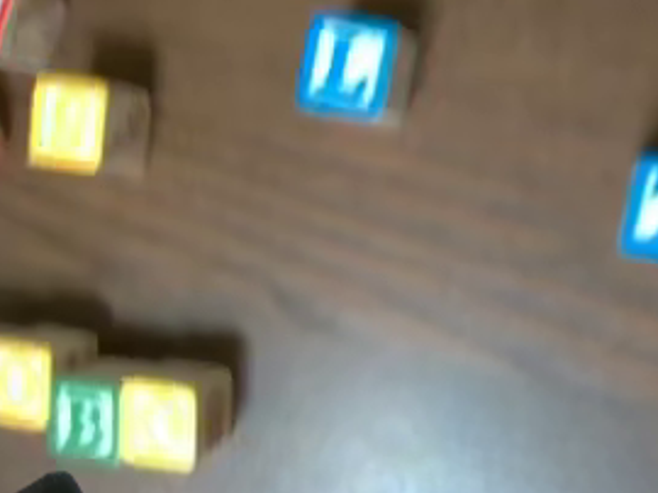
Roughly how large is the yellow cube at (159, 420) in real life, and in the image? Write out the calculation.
Actual size: about 3.3 cm
Opposite edges: (159, 381), (159, 469)
Apparent size = 469 - 381 = 88 px
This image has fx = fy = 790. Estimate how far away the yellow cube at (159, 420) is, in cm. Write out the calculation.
Distance from the camera = focal length * actual size / apparent size = 790 * 3.3 / 88 = 29.6 cm
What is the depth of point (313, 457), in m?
0.31
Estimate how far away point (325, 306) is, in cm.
30.3
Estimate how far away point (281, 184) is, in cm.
30.3
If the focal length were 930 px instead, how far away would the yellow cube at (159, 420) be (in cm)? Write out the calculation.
Distance from the camera = focal length * actual size / apparent size = 930 * 3.3 / 88 = 34.9 cm
